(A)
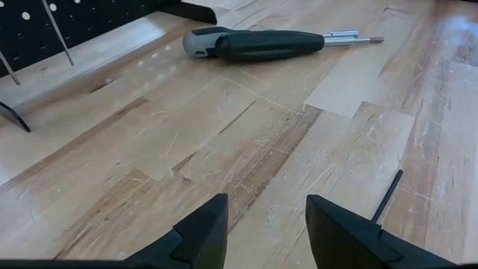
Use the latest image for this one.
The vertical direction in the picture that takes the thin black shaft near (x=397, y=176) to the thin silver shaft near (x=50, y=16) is up.
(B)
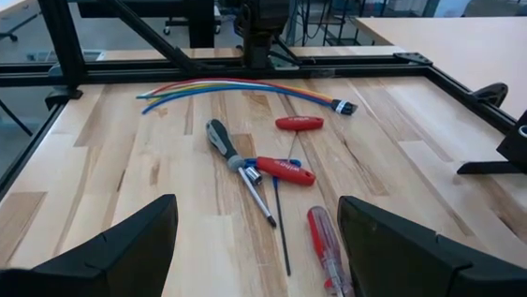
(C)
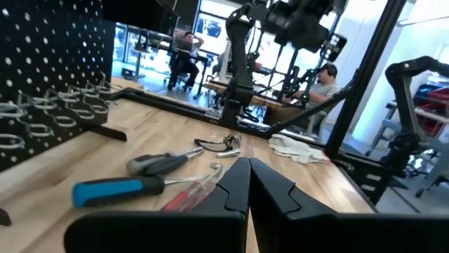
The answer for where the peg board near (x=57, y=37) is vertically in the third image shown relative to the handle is up.
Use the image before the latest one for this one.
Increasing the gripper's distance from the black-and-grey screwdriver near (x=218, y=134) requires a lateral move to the right.
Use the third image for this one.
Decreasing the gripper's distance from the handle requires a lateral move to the left.
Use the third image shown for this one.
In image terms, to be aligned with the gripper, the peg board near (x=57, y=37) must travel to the right.
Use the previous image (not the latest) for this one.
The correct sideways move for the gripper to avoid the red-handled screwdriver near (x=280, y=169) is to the left.
